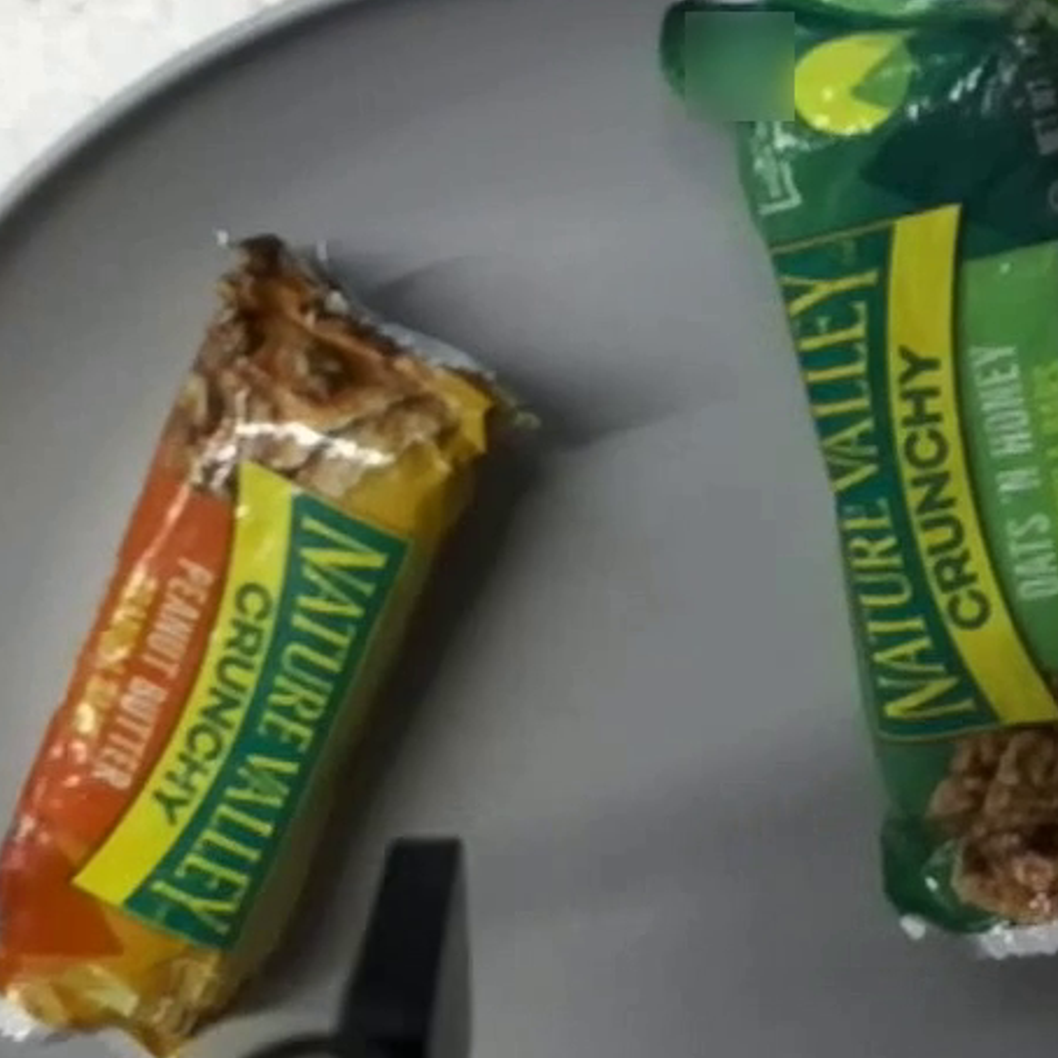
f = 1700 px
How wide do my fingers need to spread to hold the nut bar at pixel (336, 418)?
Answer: roughly 39 mm
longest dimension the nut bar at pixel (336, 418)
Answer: roughly 115 mm
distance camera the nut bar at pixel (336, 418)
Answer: roughly 222 mm
